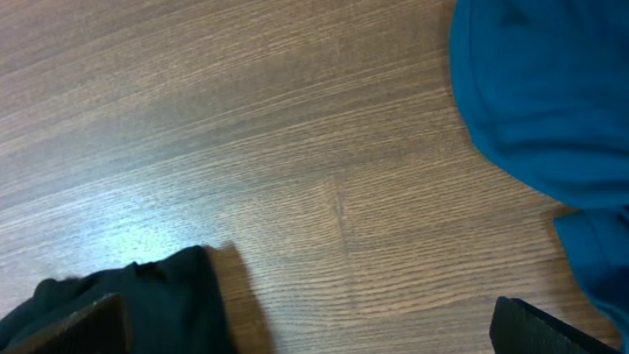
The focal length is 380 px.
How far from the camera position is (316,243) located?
26.7 cm

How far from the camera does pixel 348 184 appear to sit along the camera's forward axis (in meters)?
0.267

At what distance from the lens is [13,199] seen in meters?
0.345

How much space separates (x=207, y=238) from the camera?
11.40 inches

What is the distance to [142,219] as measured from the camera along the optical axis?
12.07 inches

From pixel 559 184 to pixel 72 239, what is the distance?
36.9 centimetres

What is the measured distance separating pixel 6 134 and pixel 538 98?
1.478ft

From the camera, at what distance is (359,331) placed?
0.251 m

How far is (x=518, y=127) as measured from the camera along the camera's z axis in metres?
0.235

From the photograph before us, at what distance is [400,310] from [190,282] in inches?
5.69

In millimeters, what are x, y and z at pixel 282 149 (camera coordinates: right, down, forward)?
(-24, -20, 284)

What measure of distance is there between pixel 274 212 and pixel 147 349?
0.123m

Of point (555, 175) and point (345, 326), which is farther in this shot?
point (345, 326)

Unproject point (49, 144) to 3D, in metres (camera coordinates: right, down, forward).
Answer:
(-0.241, -0.029, 0.344)

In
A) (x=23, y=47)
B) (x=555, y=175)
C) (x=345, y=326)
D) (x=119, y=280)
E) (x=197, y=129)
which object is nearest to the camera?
(x=555, y=175)

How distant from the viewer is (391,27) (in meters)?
0.276

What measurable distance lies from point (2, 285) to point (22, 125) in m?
0.147

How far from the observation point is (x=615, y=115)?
21.7 cm

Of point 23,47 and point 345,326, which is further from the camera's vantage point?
point 23,47

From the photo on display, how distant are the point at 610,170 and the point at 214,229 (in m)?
0.262

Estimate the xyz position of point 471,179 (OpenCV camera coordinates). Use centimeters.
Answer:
(10.3, 0.2, 24.7)

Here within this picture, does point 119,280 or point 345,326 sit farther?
point 119,280

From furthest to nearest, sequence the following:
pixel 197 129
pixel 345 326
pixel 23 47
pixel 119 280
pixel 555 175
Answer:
pixel 23 47 → pixel 197 129 → pixel 119 280 → pixel 345 326 → pixel 555 175
